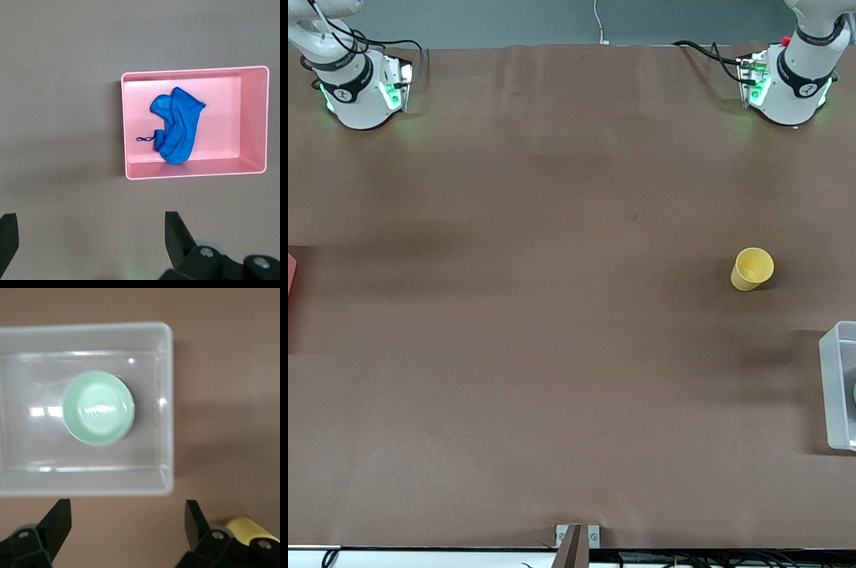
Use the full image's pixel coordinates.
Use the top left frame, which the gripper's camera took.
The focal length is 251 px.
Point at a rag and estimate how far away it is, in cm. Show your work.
Location: (177, 128)
Edge pixels: (160, 154), (186, 91)
Apparent size = √((186 − 160)² + (154 − 91)²) = 68 px
Physical size ≈ 17.0 cm
Depth = focal length × physical size ÷ apparent size = 251 × 17.0 ÷ 68 = 62.8 cm
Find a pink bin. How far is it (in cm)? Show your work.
Location: (258, 118)
Edge pixels: (123, 126), (267, 119)
Apparent size = √((267 − 123)² + (126 − 119)²) = 144 px
Physical size ≈ 33.2 cm
Depth = focal length × physical size ÷ apparent size = 251 × 33.2 ÷ 144 = 57.9 cm
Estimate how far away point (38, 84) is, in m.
0.639
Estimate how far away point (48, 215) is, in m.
0.684
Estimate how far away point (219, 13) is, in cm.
60.8
